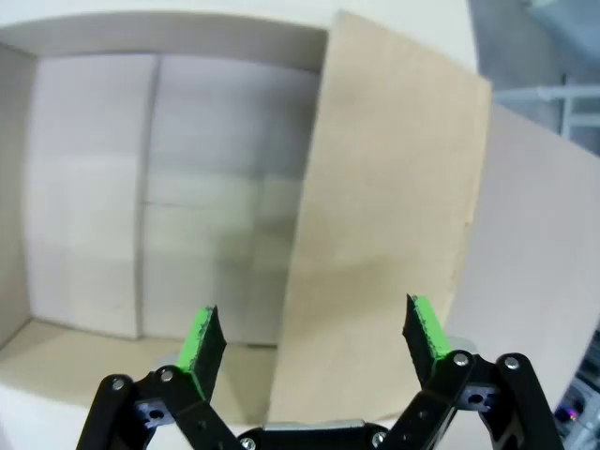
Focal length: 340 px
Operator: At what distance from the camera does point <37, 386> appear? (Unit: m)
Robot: 0.186 m
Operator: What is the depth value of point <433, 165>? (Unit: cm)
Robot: 17.4 cm
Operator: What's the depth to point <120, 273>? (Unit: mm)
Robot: 267 mm
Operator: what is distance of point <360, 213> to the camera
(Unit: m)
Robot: 0.160 m
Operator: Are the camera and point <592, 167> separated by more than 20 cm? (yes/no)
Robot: Yes
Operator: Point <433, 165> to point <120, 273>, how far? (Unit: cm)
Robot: 25.7 cm
